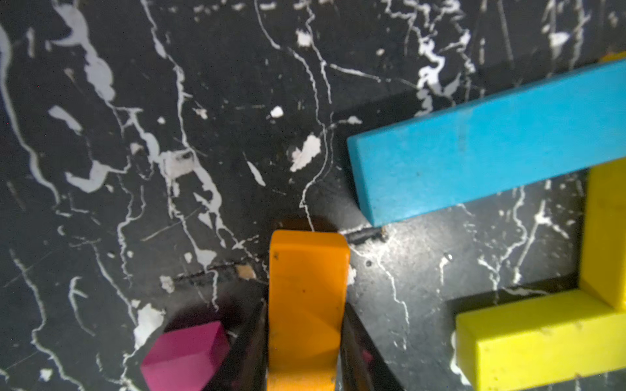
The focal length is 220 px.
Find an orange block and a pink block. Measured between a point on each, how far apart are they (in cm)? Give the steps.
Orange block: pixel (306, 287), depth ≈ 7.7 cm
Pink block: pixel (186, 353), depth ≈ 8.5 cm
Difference in the image plane ≈ 5.4 cm
Depth difference = 8.5 - 7.7 = 0.8 cm
Total distance = √(difference in the image plane² + depth difference²) = √(5.4² + 0.8²) = 5.5 cm
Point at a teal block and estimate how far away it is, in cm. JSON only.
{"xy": [491, 152], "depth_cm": 6.9}
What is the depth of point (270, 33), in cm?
7.2
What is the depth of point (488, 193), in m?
0.072
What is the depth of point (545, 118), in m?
0.067
